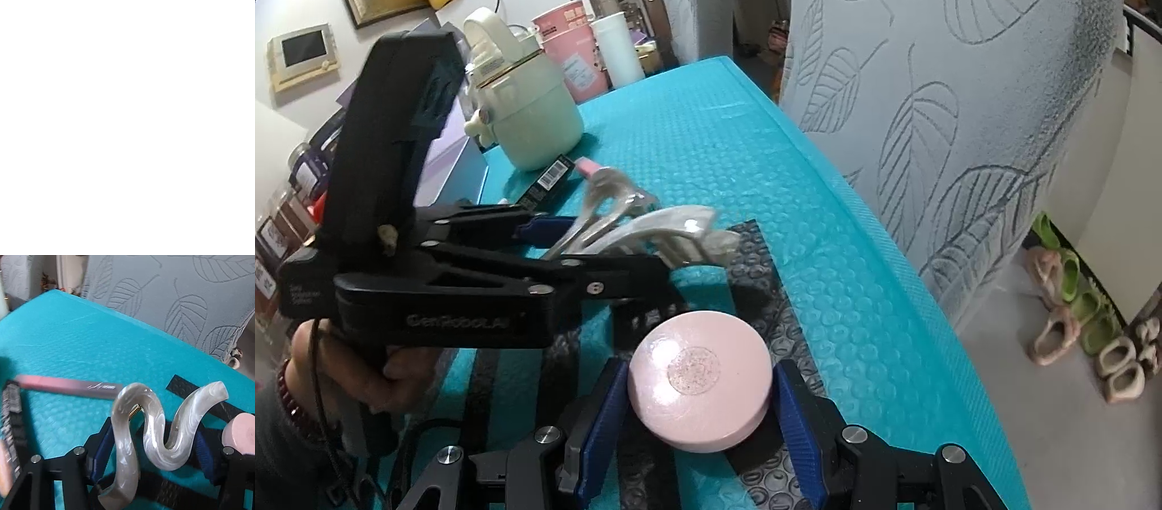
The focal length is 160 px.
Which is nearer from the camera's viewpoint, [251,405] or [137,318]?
[251,405]

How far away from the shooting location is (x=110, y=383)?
0.154 meters

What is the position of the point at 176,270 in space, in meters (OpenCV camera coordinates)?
(0.086, -0.217, 0.232)

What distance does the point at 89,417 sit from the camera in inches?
5.65

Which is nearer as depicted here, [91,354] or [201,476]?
[201,476]

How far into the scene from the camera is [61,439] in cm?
12.9

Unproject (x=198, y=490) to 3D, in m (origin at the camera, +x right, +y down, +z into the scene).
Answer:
(0.058, 0.097, 0.101)

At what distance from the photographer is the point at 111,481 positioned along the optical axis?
0.109m

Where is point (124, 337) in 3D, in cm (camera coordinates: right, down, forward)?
(-0.5, -6.2, 21.0)

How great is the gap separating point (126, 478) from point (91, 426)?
64mm

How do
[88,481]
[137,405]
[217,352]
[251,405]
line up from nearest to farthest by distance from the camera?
[88,481]
[137,405]
[251,405]
[217,352]

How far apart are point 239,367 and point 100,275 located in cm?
152.4

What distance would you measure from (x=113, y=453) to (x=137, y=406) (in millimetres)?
50

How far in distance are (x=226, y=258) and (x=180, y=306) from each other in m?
0.139

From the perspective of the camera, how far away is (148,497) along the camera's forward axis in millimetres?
101

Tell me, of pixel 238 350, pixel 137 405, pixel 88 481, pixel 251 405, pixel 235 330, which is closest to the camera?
pixel 88 481

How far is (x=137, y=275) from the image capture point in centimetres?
27.4

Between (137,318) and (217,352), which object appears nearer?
(217,352)

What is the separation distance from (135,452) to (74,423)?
71 mm

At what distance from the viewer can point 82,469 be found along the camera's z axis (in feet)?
0.223

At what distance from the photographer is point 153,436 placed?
0.096 metres

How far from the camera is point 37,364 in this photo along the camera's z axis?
181 mm

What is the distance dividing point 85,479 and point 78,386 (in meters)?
0.099
